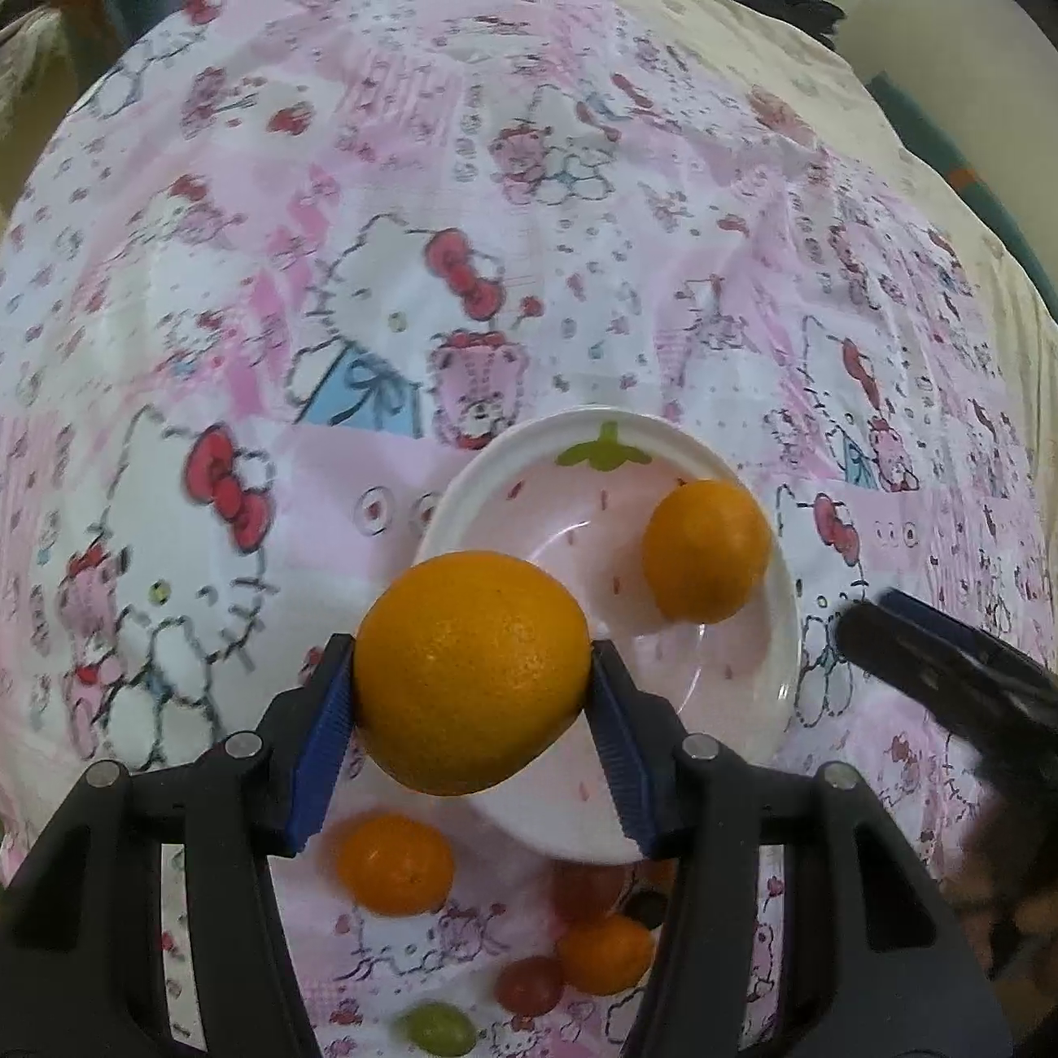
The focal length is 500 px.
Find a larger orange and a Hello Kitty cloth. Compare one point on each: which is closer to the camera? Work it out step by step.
Larger orange: at (474, 652), depth ~ 9.4 cm
Hello Kitty cloth: at (311, 247), depth ~ 21.4 cm
Comparison: 9.4 < 21.4
Closer to the camera: larger orange
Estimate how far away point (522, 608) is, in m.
0.100
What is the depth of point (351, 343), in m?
0.207
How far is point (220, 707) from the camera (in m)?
0.150
